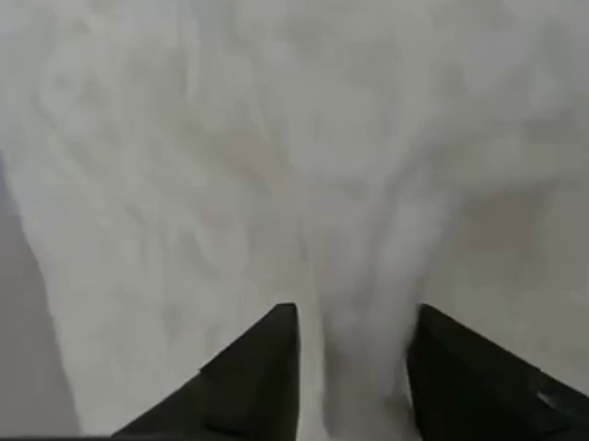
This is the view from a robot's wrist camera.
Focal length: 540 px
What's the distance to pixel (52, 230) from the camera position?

About 21 centimeters.

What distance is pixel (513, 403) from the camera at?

About 6 centimeters.

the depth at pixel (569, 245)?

About 12 centimeters.

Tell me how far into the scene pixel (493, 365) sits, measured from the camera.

About 8 centimeters.

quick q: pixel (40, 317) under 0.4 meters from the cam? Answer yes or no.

Yes.

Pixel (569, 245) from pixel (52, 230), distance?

About 18 centimeters.

